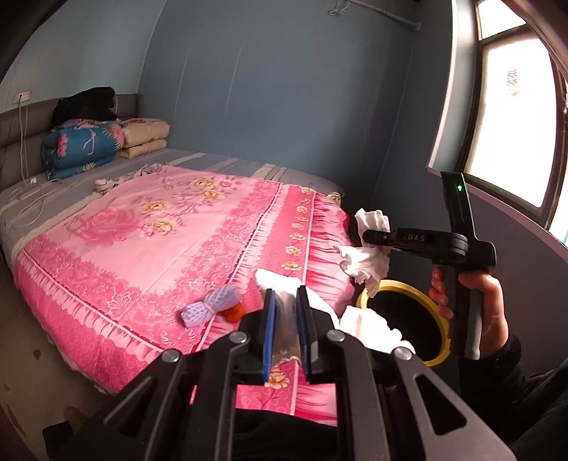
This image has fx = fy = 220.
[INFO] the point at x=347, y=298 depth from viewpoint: 57.4cm
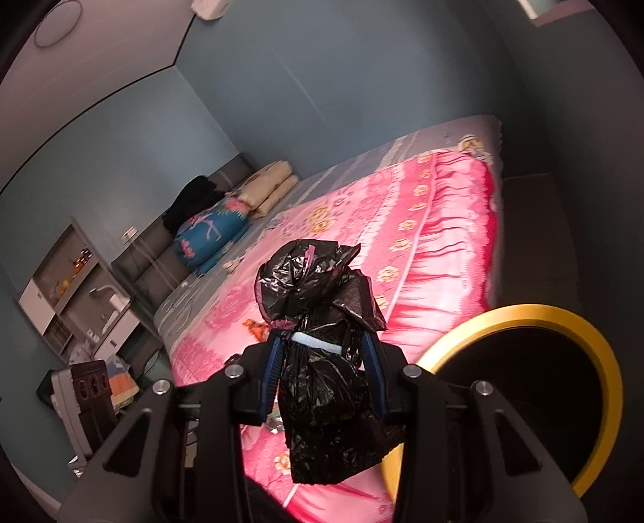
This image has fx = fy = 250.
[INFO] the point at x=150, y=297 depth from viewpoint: 178.5cm
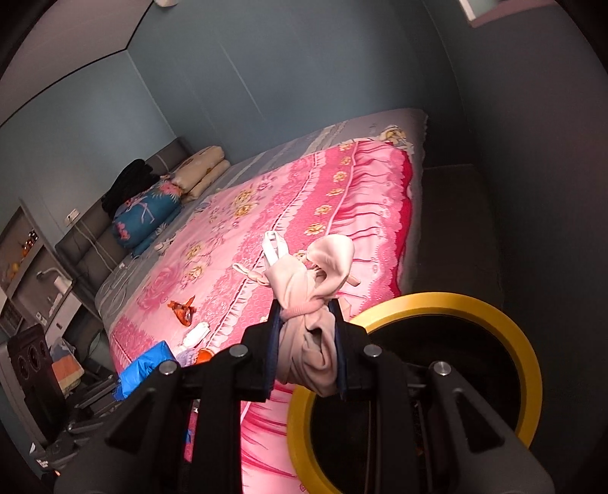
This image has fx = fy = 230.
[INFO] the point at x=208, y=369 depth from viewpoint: 6.7cm
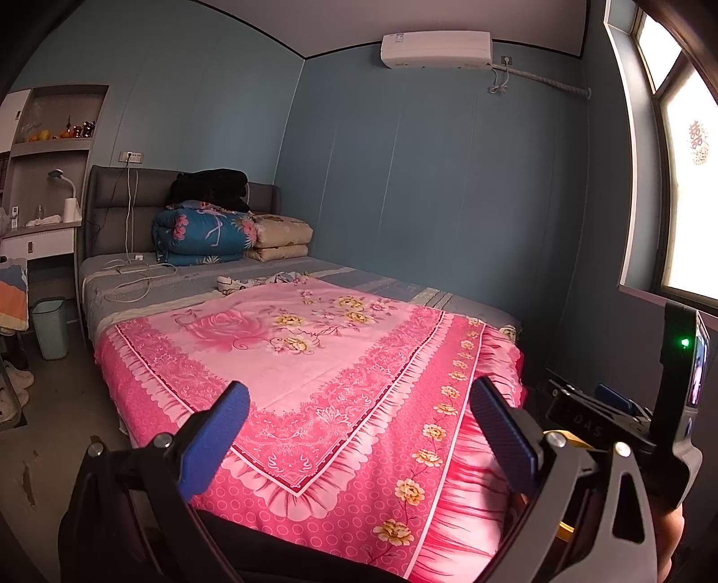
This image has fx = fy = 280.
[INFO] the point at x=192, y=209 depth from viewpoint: 136.7cm
